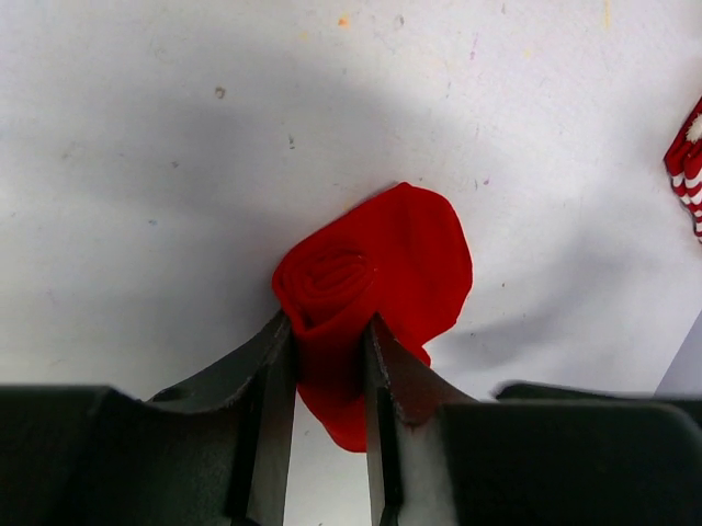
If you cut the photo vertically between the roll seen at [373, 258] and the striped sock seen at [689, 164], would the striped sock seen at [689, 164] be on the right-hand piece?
Yes.
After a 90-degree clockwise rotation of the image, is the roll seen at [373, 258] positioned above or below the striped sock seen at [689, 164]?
Above.
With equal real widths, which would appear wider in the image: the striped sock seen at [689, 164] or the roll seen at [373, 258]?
The roll.
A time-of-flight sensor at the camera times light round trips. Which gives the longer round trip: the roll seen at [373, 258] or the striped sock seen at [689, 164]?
The striped sock.
